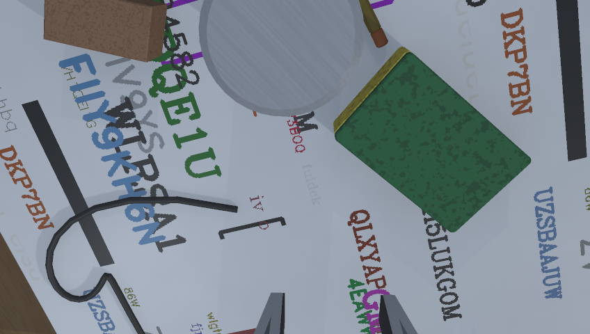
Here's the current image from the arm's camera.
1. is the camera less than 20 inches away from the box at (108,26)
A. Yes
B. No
A. Yes
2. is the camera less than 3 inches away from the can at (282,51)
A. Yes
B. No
B. No
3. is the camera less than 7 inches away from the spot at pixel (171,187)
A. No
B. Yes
A. No
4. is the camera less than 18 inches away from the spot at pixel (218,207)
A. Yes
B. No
A. Yes
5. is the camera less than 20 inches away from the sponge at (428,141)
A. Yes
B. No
A. Yes
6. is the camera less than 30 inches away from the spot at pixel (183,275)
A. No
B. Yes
B. Yes
